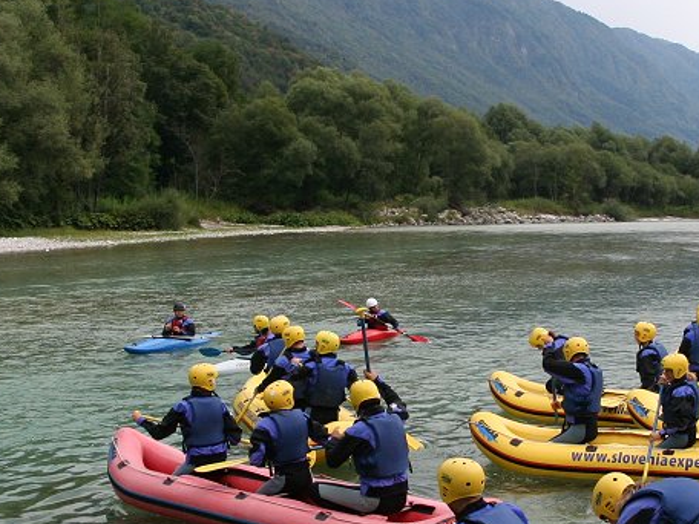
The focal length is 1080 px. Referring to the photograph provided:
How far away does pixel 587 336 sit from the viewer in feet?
80.6

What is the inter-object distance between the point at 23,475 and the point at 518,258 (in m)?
40.0

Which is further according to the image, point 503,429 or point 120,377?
point 120,377

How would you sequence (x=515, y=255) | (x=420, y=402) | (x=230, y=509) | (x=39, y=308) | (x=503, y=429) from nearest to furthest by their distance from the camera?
1. (x=230, y=509)
2. (x=503, y=429)
3. (x=420, y=402)
4. (x=39, y=308)
5. (x=515, y=255)

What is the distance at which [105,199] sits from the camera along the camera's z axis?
7613 centimetres

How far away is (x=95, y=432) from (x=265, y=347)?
2.86m

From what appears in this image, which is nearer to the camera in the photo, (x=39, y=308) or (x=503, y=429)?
(x=503, y=429)

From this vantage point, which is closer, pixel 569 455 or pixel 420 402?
pixel 569 455

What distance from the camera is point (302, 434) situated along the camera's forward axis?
1134 centimetres

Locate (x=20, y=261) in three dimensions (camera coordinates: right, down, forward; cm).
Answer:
(-1475, 3, 5080)

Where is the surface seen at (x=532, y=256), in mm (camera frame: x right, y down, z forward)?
(9161, -245, 53303)

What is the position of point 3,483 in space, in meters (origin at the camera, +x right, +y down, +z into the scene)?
(-4.28, 2.78, 13.92)

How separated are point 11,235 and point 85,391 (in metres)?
47.3

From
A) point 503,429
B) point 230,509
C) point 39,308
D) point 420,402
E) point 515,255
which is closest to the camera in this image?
point 230,509

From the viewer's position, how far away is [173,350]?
902 inches

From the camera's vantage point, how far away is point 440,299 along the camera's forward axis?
110 ft

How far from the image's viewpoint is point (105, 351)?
78.2 feet

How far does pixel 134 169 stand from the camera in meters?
79.4

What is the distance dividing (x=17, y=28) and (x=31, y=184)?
9.67 m

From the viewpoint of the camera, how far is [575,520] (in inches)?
465

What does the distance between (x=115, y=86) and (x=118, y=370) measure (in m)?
59.1

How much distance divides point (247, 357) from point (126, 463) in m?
7.80

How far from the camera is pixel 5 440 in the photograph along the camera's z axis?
635 inches
